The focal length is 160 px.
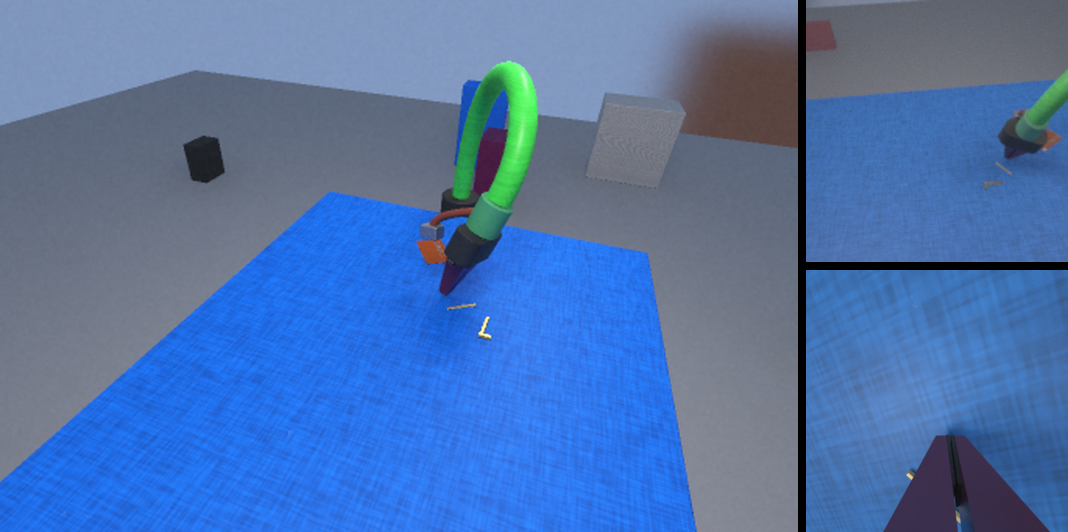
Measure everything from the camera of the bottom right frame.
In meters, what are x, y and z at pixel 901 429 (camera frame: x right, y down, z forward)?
(-0.024, 0.019, 0.107)

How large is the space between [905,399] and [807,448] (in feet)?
0.309

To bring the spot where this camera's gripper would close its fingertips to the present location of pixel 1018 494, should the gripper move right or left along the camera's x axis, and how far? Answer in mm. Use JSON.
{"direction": "right", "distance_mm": 42}

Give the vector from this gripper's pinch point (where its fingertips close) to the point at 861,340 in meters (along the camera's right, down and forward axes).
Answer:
(-0.054, -0.063, 0.008)

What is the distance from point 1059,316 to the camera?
0.255ft

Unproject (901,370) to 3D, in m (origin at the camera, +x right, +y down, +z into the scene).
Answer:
(-0.021, -0.019, 0.099)

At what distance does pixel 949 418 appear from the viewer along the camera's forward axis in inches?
3.87

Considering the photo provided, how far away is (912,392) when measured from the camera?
101 millimetres

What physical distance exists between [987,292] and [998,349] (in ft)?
0.096

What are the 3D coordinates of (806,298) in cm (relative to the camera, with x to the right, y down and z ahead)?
(-8.4, -6.6, 10.4)

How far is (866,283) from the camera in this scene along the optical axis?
0.094 m

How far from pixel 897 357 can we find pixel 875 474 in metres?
0.085

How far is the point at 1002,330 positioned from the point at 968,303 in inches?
0.90

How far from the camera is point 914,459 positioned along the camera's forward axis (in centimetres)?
10.9

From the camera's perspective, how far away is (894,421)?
10.7 centimetres

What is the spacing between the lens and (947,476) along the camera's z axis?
0.202 ft

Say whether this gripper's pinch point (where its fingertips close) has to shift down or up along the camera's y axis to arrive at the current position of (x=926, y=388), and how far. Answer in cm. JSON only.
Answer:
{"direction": "up", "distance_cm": 3.2}

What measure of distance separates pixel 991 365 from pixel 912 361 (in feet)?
0.149

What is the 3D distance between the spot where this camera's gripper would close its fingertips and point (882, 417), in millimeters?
48

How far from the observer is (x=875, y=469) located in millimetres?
117

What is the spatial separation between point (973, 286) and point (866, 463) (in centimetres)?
13.0

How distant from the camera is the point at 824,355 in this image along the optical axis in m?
0.109
